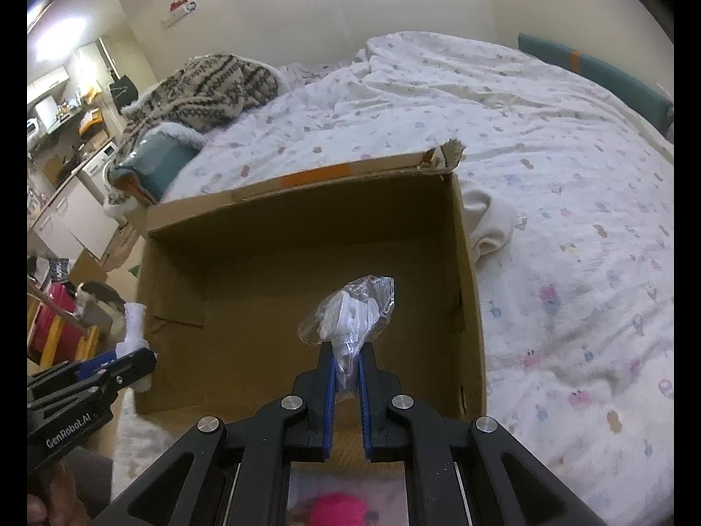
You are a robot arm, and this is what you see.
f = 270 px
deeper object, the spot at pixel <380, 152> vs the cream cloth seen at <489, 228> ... spot at pixel <380, 152>
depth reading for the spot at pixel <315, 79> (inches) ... 42.4
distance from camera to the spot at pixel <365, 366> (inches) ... 3.8
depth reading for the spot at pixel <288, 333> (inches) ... 10.2
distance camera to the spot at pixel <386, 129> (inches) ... 20.5
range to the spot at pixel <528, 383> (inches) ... 7.6
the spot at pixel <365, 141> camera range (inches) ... 20.4
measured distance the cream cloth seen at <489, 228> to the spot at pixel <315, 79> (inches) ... 48.7
